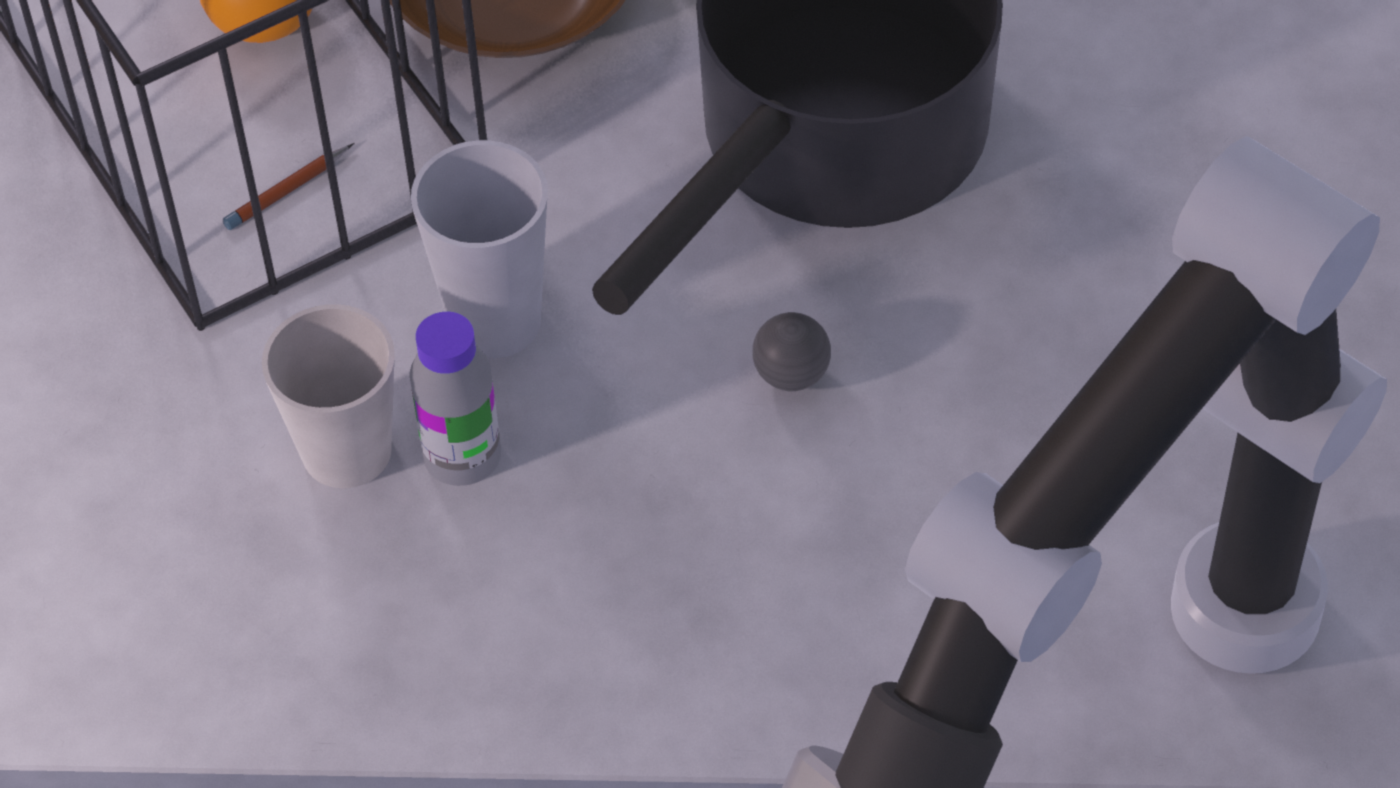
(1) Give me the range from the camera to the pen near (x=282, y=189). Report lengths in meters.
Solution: 1.84
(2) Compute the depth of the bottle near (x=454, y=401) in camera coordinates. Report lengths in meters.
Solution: 1.67
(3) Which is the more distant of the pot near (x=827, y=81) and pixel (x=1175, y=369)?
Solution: pot near (x=827, y=81)
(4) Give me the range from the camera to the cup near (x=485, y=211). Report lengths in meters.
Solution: 1.76
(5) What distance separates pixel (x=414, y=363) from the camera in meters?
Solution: 1.67
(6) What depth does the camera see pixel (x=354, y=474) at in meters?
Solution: 1.72
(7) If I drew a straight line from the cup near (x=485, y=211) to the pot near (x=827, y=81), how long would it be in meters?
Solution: 0.24
